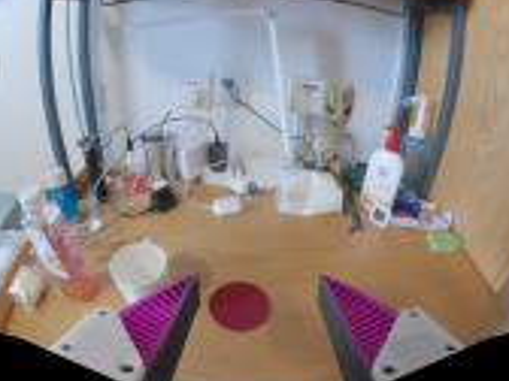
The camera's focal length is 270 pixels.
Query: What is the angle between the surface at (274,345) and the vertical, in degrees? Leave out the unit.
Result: 90
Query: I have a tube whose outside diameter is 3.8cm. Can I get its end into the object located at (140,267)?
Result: Yep
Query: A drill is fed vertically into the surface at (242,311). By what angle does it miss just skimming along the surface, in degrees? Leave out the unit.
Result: 90
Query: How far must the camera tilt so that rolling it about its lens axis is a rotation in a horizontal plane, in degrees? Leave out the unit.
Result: 57
